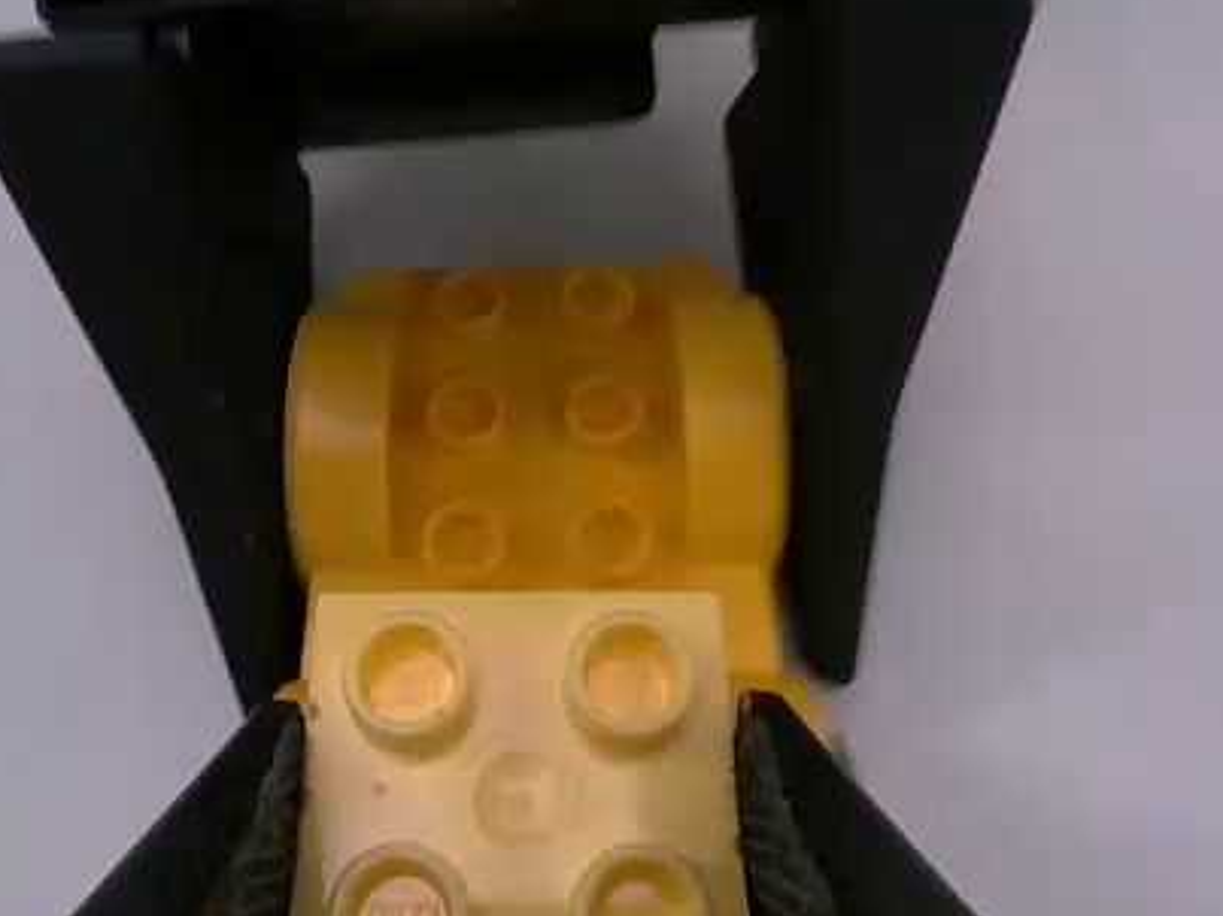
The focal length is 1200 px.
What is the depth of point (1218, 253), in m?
0.178
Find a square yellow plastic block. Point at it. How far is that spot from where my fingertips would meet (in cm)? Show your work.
Where the fingertips would meet: at (528, 765), depth ≈ 9.5 cm
Square yellow plastic block: at (520, 838), depth ≈ 8.8 cm
Forward = object depth − fingertip depth = 8.8 − 9.5 = -0.7 cm
Right of the fingertips ≈ -0.1 cm
Down from the fingertips ≈ 0.3 cm
Distance = √(forward² + right² + down²) = √((-0.7)² + (-0.1)² + 0.3²) = 0.8 cm
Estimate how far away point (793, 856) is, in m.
0.074
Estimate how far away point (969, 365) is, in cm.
16.9
